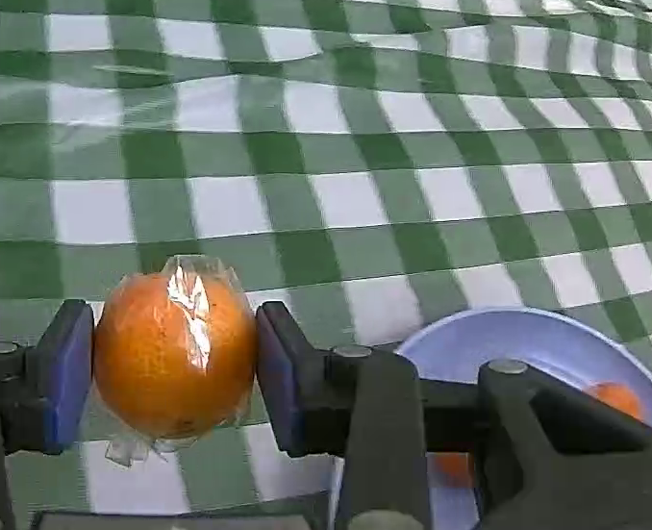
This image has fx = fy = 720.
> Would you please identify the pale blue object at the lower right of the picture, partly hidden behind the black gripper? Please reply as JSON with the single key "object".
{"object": "plate"}
> Which one is closer to the lens, the pale blue plate @ x=535, y=340 or the point at x=524, y=24, in this image? Format: JSON
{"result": "pale blue plate @ x=535, y=340"}
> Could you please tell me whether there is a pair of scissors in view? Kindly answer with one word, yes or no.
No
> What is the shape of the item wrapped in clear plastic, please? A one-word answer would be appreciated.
Round
